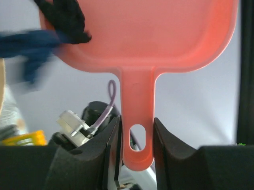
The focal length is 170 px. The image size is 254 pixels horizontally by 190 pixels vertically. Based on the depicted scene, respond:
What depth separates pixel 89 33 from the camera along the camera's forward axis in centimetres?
13.6

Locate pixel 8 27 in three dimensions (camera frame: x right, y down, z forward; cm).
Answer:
(-40.9, -23.5, 61.8)

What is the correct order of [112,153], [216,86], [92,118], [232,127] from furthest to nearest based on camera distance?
[232,127]
[216,86]
[92,118]
[112,153]

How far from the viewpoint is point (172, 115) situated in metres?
0.813

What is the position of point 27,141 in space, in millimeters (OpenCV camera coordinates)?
(-290, 138, 517)

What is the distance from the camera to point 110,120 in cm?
38.2

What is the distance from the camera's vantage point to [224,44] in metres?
0.117

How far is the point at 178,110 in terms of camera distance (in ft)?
2.660

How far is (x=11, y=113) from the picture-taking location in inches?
23.73

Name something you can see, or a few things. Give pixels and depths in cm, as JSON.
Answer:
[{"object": "scraps", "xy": [66, 19], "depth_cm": 11.9}]

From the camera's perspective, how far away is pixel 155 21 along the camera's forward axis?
0.136 meters

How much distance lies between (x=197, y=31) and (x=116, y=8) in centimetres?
6.8

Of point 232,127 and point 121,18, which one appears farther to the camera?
point 232,127

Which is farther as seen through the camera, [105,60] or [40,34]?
[105,60]

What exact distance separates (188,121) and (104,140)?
32.40 inches

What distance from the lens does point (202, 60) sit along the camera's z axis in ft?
0.408

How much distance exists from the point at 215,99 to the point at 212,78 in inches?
4.39

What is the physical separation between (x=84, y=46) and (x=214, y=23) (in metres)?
0.104
